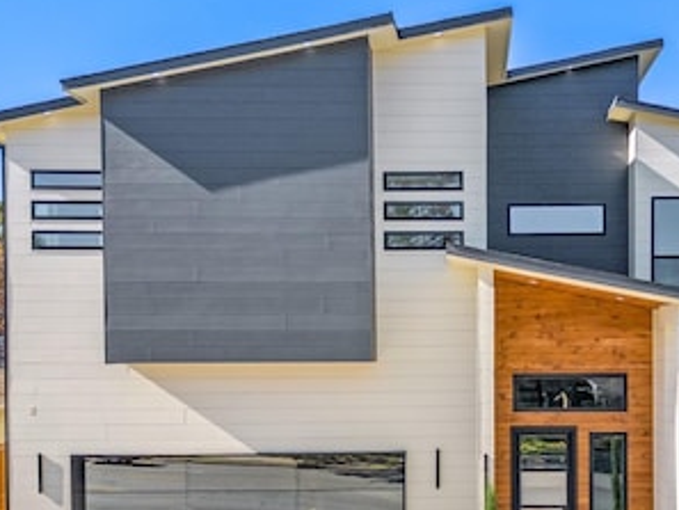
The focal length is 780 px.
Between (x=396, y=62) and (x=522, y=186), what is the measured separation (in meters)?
2.40

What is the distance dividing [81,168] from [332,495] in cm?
510

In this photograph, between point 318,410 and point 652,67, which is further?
point 652,67

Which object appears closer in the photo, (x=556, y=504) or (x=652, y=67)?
(x=556, y=504)

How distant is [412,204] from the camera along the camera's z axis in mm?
10063

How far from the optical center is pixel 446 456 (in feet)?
31.3

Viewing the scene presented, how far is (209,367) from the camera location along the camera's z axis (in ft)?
33.0

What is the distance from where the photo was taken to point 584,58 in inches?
434

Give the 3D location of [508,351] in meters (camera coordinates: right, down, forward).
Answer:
(2.23, 1.25, 10.01)

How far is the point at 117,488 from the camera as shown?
33.4ft

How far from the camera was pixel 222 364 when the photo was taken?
32.5 feet

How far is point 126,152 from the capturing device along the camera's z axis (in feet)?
33.0

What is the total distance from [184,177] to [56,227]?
1.85 meters

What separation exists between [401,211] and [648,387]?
13.0 feet

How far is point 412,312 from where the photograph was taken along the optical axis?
9.82 m

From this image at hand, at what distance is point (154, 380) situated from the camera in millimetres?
10169

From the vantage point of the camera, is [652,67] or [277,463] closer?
[277,463]

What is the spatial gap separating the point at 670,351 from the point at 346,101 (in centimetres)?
490

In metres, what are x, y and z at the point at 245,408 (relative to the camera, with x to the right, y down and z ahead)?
(-1.15, 1.94, 9.98)

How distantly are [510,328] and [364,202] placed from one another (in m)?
2.53

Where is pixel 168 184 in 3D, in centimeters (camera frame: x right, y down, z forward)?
(-196, -79, 994)
